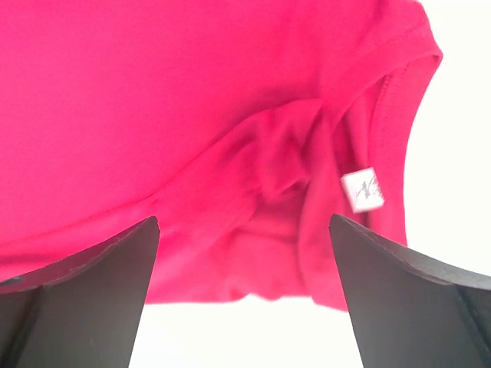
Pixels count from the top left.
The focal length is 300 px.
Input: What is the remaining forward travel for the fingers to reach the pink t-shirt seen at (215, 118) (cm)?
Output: About 13.1cm.
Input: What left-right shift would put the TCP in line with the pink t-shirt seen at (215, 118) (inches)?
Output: Left 1.0in.
